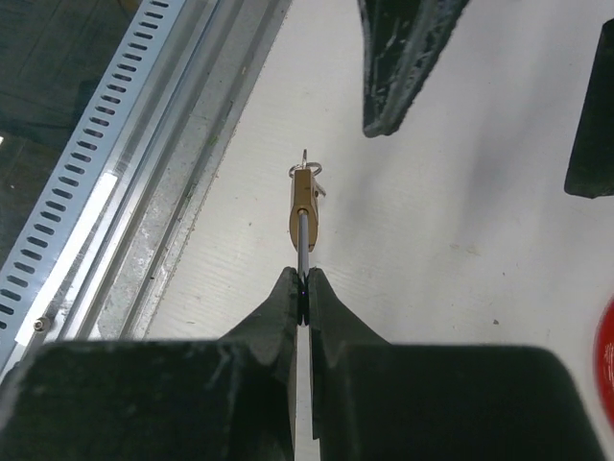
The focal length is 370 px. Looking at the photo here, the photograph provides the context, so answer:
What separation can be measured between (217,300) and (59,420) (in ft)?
0.814

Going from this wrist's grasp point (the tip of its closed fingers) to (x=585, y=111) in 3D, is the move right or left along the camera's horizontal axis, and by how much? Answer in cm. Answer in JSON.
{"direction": "right", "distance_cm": 10.4}

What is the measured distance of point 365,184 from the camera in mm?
285

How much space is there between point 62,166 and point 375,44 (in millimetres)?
295

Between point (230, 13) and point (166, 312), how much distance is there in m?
0.258

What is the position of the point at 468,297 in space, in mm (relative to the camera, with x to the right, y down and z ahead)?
(115, 46, 266)

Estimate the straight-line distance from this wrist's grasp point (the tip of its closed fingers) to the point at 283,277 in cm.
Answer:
1.9

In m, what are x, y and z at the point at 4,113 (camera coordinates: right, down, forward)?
(-0.262, -0.103, 0.318)

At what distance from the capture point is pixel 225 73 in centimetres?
31.3

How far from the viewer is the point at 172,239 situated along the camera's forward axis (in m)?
0.286

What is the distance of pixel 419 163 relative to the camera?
0.287m

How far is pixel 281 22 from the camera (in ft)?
1.048

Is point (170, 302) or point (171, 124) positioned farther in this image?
point (171, 124)

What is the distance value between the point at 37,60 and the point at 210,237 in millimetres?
237

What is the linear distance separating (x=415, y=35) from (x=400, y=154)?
212 mm

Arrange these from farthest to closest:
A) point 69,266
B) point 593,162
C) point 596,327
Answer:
point 69,266 > point 596,327 > point 593,162

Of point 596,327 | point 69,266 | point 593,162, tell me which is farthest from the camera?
point 69,266

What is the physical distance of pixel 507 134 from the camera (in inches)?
11.40

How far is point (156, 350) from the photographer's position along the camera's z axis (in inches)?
1.35

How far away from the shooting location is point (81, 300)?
0.913 ft

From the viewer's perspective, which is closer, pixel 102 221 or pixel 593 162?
pixel 593 162

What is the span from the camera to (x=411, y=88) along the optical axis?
0.091 meters

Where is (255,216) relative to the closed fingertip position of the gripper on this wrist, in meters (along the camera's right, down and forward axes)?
(-0.039, -0.030, 0.134)

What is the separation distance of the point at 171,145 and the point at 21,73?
15.9 cm

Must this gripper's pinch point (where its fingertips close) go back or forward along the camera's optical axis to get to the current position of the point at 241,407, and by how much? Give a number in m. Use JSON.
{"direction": "back", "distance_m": 0.113}

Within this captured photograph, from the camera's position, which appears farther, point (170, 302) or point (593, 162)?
point (170, 302)

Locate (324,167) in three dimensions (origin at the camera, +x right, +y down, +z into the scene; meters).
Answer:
(0.013, -0.051, 0.289)
